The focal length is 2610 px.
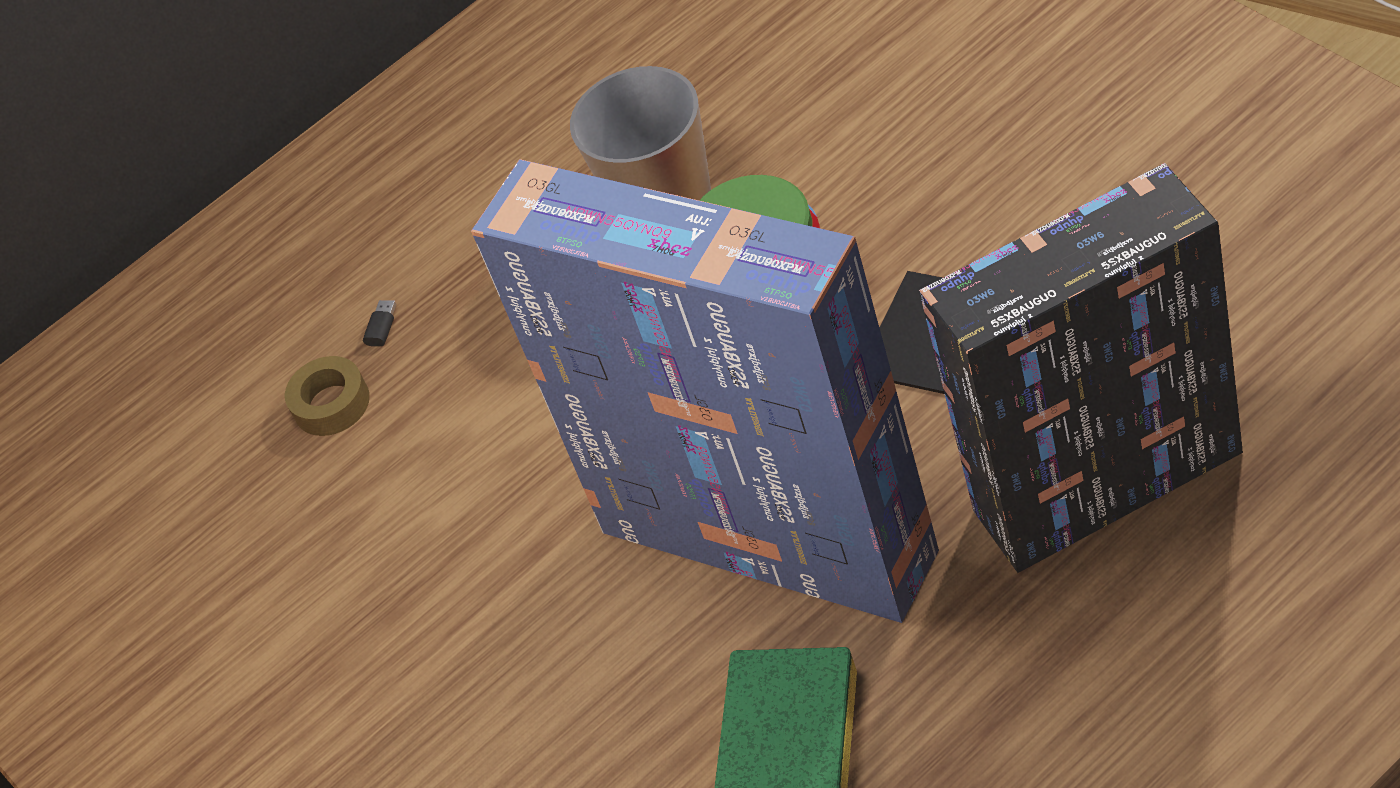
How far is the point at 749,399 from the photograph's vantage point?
1449 millimetres

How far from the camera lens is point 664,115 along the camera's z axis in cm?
178.9

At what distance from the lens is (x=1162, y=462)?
1565 millimetres

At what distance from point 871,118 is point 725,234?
469 mm

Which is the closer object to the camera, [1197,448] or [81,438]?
[1197,448]

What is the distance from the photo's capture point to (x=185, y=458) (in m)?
1.79

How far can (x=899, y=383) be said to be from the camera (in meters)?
1.69

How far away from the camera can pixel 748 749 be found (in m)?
1.51

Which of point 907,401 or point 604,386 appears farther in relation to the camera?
point 907,401

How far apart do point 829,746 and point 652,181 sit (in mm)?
426

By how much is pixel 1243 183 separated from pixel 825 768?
20.18 inches

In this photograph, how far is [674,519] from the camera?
5.268 feet

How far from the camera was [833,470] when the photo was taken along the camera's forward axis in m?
1.47

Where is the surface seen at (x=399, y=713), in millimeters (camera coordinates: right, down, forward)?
(-186, 198, 1617)

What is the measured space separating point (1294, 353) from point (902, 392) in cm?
24.8

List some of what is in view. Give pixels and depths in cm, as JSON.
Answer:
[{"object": "box", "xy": [1088, 365], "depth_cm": 147.0}, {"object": "cup", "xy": [642, 128], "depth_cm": 179.9}]

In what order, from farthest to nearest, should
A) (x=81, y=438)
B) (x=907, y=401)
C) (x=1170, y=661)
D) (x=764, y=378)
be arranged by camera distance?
(x=81, y=438), (x=907, y=401), (x=1170, y=661), (x=764, y=378)

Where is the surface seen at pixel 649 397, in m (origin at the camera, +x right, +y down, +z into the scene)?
(-0.029, 0.002, 1.500)
